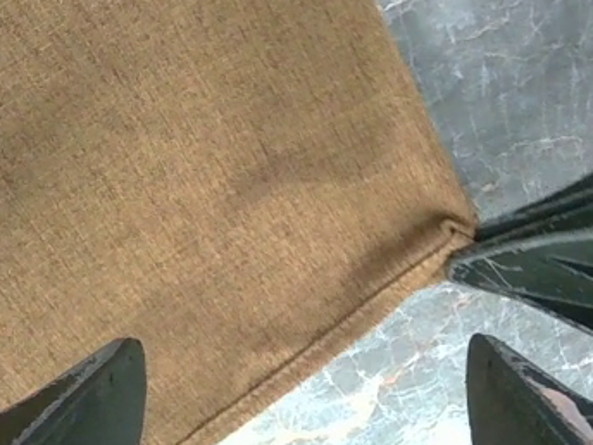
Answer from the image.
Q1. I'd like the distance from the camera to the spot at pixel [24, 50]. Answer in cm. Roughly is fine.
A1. 24

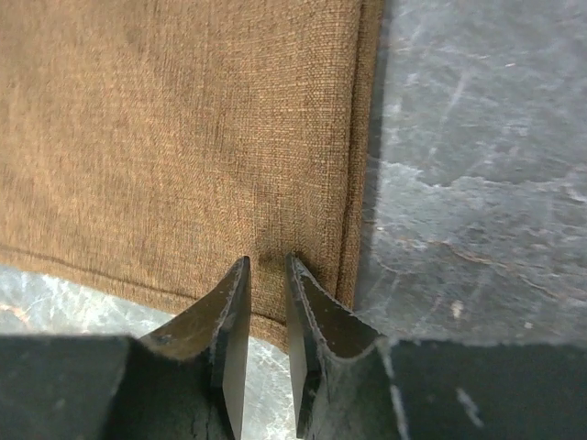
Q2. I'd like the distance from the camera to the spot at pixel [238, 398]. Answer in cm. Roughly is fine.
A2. 10

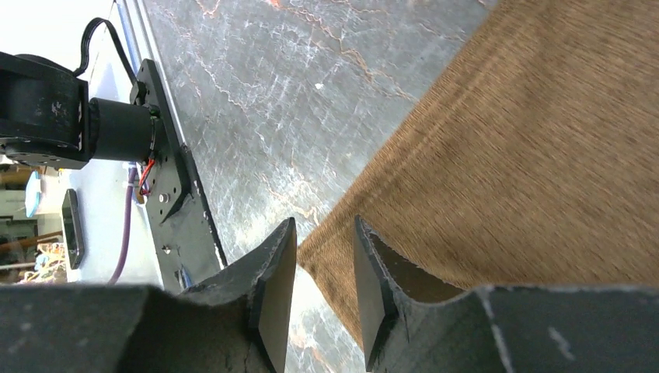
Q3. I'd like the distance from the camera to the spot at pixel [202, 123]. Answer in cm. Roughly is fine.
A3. 32

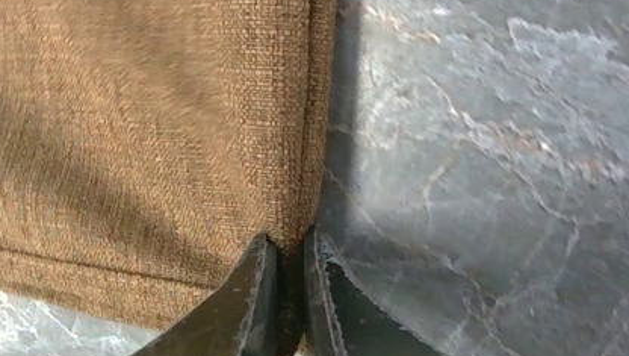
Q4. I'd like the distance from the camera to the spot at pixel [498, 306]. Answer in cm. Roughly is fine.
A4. 14

